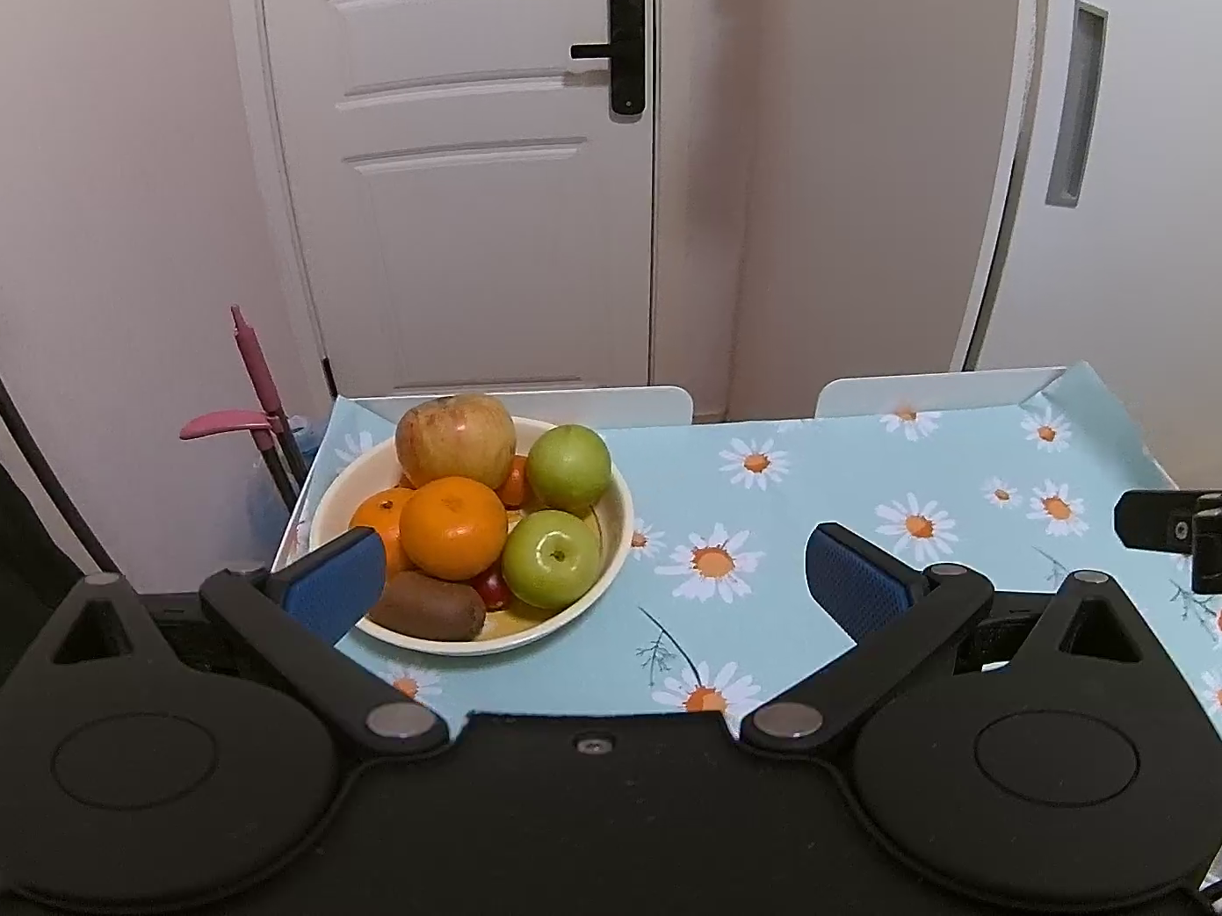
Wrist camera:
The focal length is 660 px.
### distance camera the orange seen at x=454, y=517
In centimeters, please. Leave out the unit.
32.7

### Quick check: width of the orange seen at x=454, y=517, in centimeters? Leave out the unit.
5.6

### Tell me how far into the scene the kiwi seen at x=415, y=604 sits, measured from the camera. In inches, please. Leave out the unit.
12.6

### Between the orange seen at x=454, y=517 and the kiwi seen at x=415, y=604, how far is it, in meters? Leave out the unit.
0.052

